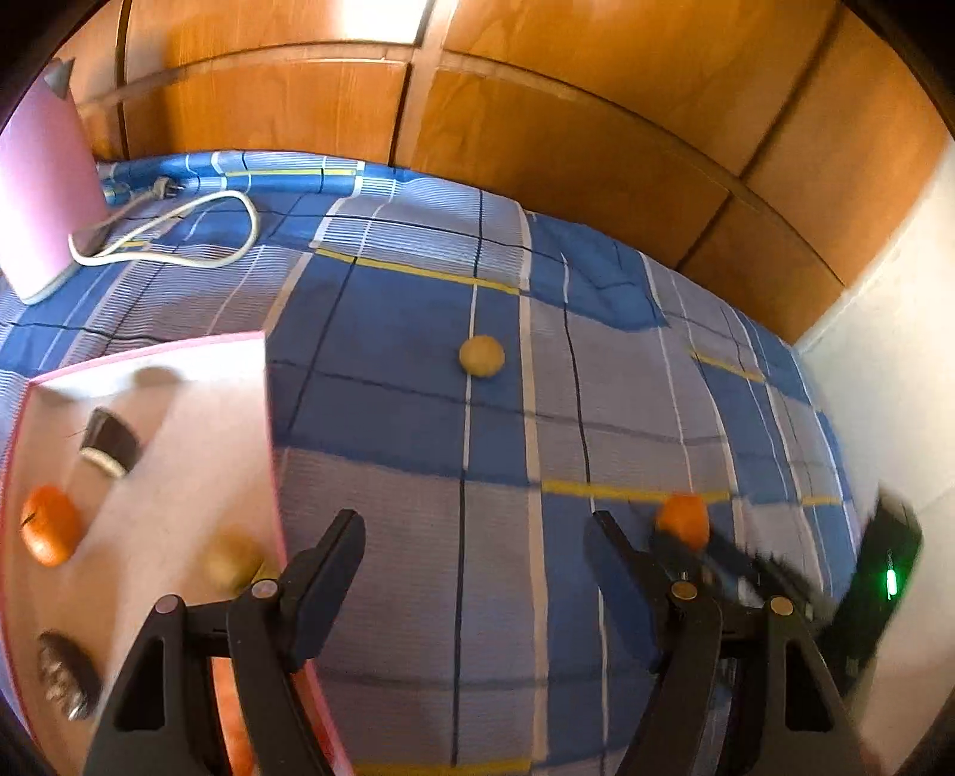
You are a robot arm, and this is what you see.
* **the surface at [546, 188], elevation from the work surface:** 0.05 m
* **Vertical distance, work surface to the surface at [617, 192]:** 0.07 m
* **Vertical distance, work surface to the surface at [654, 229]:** 0.05 m
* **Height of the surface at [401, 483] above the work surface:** 0.00 m
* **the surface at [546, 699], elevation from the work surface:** 0.00 m
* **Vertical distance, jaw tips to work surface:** 0.05 m
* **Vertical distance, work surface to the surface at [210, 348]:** 0.03 m
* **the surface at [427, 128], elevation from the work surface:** 0.08 m
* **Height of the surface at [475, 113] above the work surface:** 0.11 m
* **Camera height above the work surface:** 0.17 m
